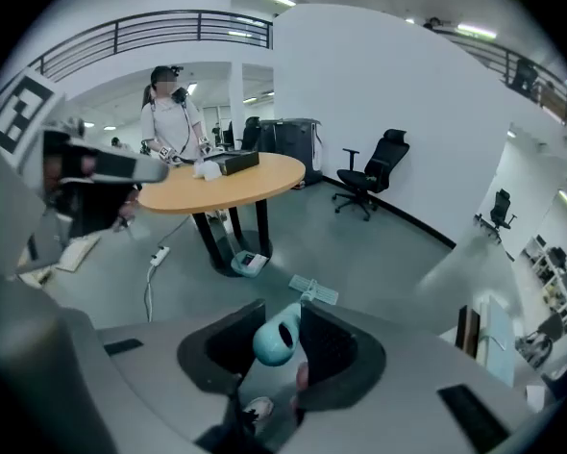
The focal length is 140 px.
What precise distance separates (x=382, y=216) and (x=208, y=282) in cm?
216.2

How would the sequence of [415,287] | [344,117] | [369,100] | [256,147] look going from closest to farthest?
1. [415,287]
2. [369,100]
3. [344,117]
4. [256,147]

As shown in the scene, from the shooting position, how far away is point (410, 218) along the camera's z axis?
5.503 feet

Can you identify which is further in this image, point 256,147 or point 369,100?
point 256,147

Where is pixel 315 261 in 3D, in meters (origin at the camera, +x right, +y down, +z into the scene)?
(0.274, 0.293, 1.204)

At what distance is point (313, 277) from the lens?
42.38 inches

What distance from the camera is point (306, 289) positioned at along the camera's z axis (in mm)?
995

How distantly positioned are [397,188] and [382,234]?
2.692 feet

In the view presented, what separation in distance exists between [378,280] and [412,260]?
56.8 centimetres

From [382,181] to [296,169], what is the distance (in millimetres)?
1426

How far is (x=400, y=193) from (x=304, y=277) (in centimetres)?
183.9

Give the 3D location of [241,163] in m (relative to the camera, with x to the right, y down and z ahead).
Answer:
(-0.223, -0.339, 0.723)

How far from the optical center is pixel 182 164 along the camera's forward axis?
0.99 meters

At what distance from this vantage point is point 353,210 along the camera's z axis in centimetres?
189.0

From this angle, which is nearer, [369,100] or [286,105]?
[369,100]

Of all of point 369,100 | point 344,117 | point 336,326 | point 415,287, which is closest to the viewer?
point 336,326

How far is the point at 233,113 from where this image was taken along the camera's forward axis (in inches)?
91.17

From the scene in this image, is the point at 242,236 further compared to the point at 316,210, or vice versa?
the point at 316,210

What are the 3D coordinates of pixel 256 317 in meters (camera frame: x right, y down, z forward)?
(-0.018, 0.060, 0.086)

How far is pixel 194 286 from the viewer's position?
3.220 feet

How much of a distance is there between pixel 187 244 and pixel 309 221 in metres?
1.34

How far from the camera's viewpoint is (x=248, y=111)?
503.8 centimetres

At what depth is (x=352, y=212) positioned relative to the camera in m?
1.84
